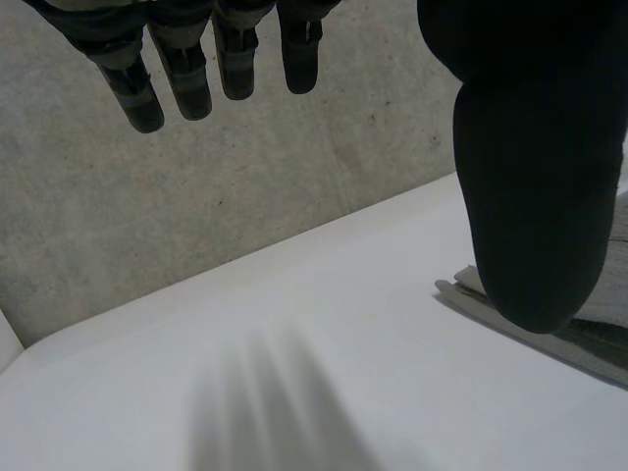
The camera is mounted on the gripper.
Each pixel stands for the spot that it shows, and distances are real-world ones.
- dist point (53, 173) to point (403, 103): 0.593 m
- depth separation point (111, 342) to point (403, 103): 0.236 m
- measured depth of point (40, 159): 0.561 m
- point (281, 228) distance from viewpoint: 0.684 m
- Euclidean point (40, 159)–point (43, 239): 0.120 m
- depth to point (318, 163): 0.685 m
